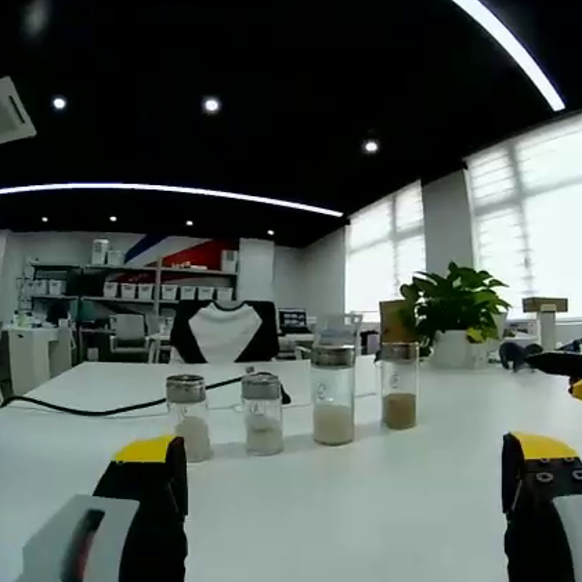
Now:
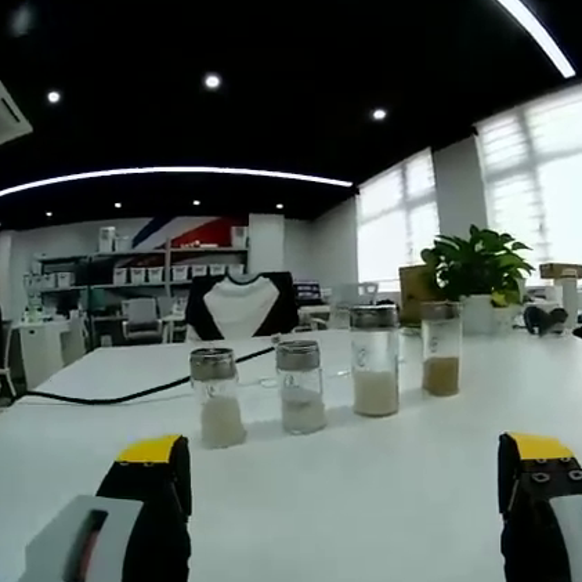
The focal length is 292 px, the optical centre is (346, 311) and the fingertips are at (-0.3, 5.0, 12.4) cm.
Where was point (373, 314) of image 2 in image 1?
[331, 354]
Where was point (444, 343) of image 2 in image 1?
[404, 380]
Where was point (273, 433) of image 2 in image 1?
[237, 453]
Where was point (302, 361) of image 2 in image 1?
[264, 392]
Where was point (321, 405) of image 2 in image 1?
[280, 432]
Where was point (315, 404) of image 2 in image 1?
[276, 430]
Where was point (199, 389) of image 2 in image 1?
[174, 409]
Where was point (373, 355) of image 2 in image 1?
[333, 390]
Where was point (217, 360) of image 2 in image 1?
[189, 386]
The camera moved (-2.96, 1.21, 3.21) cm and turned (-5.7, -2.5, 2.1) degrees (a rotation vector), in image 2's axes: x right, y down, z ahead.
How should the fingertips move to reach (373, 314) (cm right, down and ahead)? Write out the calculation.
In image 1: (331, 354)
Lens distortion: small
With the camera's turn undone = (331, 354) rotated by (5.7, 2.5, -2.1) degrees = (345, 325)
Shift in x = 345 - 373 = -28 px
Pixels from centre = 345 - 346 = -1 px
Depth = (focal length × move right - pixels from centre × move ahead) / shift = (292 × (-2.96) - (-1) × 3.21) / (-28) = (-864.32 - (-3.21)) / (-28) = -861.11 / (-28) = 30.8 cm
Right of the camera = (x - centre x) × depth / focal length = (373 - 346) × 30.8 / 292 = 2.8 cm
Down from the camera = (y - centre y) × depth / focal length = (314 - 311) × 30.8 / 292 = 0.3 cm
From the fingertips = (right, down, depth) - fingertips = (2.8, 0.3, 30.8) - (-0.3, 5.0, 12.4) = (3.1, -4.7, 18.4) cm
Would the fingertips close on that exact spot? no
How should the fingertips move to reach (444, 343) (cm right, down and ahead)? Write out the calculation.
In image 1: (404, 380)
Lens distortion: too large to triangulate
Depth ≈ 35.7 cm
Right of the camera ≈ 12.5 cm
Down from the camera ≈ 4.1 cm
From the fingertips = (right, down, depth) - fingertips = (12.5, 4.1, 35.7) - (-0.3, 5.0, 12.4) = (12.8, -0.9, 23.3) cm
Would the fingertips close on that exact spot? no
